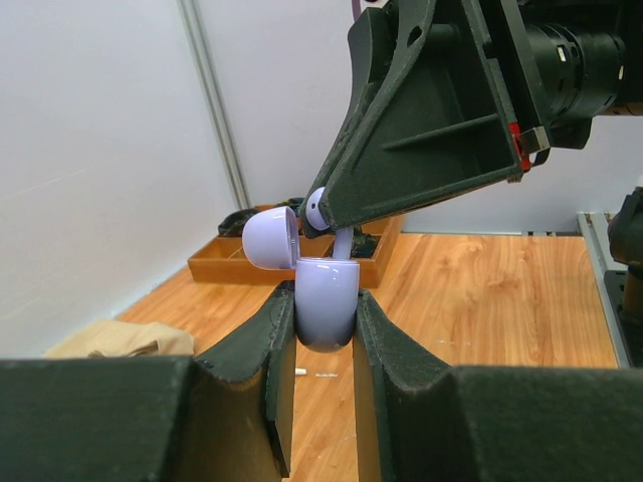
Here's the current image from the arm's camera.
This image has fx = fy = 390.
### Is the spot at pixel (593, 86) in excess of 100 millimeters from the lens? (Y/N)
Y

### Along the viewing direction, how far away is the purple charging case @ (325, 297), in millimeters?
116

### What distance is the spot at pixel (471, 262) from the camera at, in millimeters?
622

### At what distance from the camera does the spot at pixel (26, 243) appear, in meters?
0.565

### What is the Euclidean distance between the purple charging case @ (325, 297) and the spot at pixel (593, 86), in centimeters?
19.1

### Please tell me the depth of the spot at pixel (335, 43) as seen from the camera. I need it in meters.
0.744

